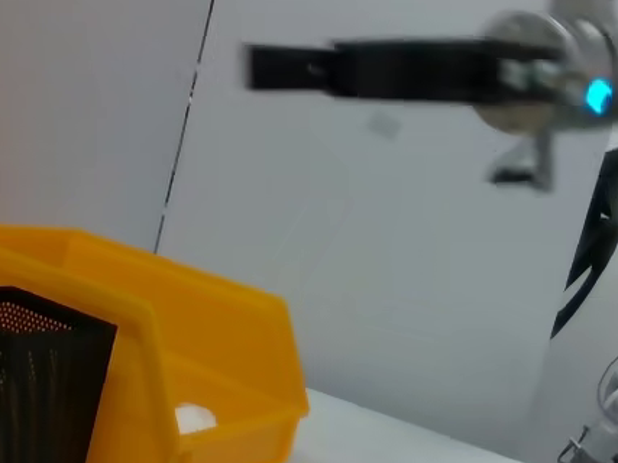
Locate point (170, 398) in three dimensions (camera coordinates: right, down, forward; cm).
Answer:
(-6.7, 8.1, 42.2)

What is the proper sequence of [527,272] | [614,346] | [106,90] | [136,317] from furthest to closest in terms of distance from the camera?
[614,346]
[527,272]
[106,90]
[136,317]

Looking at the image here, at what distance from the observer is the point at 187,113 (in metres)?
0.884

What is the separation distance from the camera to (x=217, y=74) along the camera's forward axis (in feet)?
2.877

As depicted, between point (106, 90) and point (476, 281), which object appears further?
point (476, 281)

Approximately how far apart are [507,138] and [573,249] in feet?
0.390

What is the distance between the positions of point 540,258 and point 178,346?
1.322 ft

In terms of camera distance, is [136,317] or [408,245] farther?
[408,245]

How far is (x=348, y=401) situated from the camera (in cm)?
81.2

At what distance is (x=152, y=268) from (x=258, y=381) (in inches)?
4.23

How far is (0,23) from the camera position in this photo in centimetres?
58.5

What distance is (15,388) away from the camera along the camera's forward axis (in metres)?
0.361

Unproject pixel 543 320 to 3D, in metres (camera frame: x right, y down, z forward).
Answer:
(0.217, 0.083, 0.833)

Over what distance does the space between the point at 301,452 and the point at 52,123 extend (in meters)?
0.310

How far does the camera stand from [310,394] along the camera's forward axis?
809 mm

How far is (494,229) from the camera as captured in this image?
33.01 inches

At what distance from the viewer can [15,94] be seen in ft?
2.027

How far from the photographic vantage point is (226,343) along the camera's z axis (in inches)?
21.62

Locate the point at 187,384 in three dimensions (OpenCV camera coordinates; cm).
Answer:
(-7.8, 9.8, 55.7)

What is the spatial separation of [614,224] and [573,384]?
713mm

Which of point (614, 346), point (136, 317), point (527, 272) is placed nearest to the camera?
point (136, 317)

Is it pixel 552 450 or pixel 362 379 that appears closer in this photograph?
pixel 362 379

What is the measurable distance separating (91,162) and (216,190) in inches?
6.80
